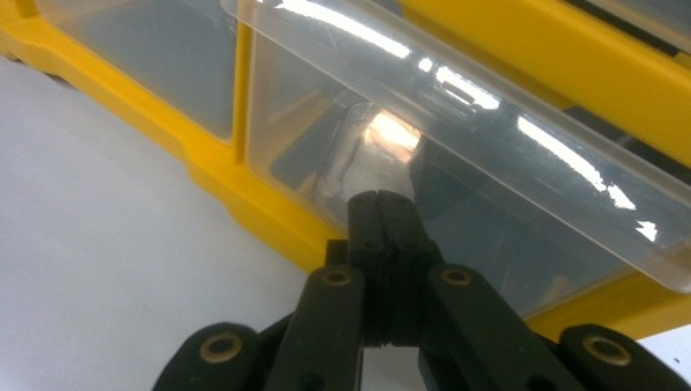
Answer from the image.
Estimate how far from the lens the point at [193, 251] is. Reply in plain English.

In camera coordinates, the point at [193, 251] has a depth of 5.5 in.

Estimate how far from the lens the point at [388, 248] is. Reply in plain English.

In camera coordinates, the point at [388, 248] has a depth of 3.1 in.

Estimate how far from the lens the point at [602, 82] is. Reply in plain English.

In camera coordinates, the point at [602, 82] has a depth of 2.4 in.

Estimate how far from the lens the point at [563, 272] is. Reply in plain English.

In camera coordinates, the point at [563, 272] has a depth of 3.1 in.

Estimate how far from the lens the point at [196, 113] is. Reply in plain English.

In camera coordinates, the point at [196, 113] has a depth of 5.6 in.

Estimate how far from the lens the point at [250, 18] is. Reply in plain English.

In camera coordinates, the point at [250, 18] has a depth of 3.6 in.

